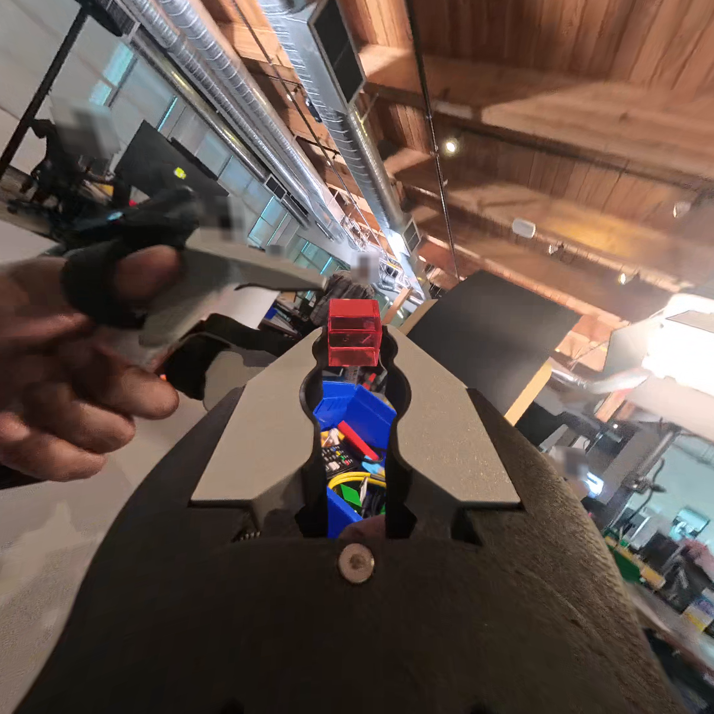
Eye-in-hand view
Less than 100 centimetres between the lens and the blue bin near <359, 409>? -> yes
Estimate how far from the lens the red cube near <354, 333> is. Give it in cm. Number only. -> 13.5
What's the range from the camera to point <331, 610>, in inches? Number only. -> 1.8
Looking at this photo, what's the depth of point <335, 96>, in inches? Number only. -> 99.4
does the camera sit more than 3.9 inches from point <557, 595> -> no
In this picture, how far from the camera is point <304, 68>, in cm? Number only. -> 247.2
